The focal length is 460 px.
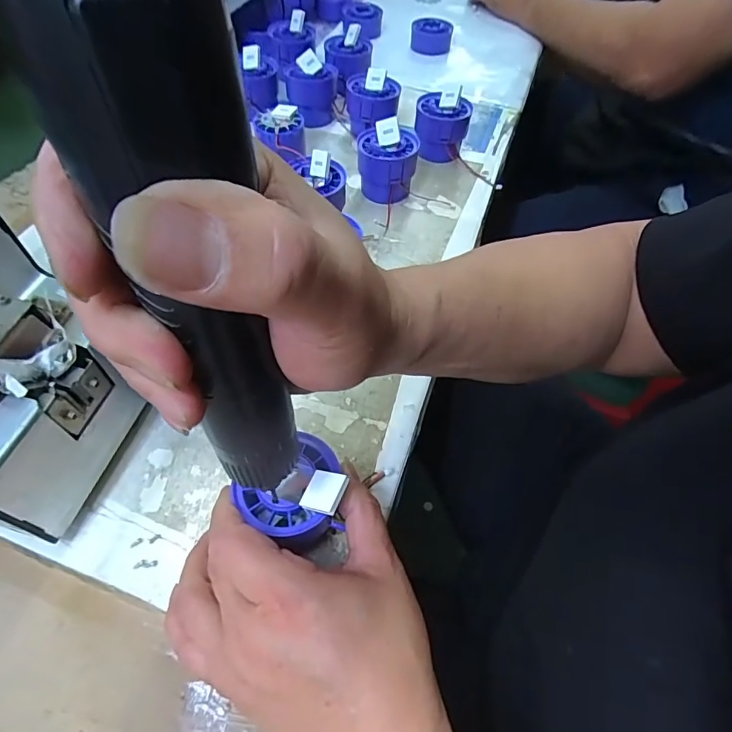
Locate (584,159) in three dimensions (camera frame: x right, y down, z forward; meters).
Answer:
(0.367, -0.348, 0.773)

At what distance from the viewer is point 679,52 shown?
1.700 feet

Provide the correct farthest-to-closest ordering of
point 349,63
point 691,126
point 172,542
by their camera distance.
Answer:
point 691,126, point 349,63, point 172,542

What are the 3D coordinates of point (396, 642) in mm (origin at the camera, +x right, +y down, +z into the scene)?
(13, 120, 199)

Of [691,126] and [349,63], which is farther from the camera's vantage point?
[691,126]

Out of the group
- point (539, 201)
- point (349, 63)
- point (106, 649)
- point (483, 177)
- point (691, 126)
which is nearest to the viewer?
point (106, 649)

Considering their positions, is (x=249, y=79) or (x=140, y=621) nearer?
(x=140, y=621)

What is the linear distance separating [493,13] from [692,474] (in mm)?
783

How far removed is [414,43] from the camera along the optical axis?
2.082 feet

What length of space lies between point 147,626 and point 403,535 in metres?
0.316

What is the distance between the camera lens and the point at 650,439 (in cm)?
23.7

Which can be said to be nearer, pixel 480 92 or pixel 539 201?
pixel 480 92

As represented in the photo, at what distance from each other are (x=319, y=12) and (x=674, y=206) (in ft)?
1.910

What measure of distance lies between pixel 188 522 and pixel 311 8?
2.367ft

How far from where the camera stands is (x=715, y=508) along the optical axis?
0.681 ft

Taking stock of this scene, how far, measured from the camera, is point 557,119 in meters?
0.791

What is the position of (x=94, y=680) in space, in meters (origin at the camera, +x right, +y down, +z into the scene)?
(-0.132, 0.154, 0.225)

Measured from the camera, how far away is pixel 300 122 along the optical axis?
44.8 cm

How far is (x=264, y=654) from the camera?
7.59 inches

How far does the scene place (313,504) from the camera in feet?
0.744

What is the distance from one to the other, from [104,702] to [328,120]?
0.535m

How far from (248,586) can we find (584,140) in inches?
34.14

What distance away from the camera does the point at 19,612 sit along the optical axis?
24.0 cm
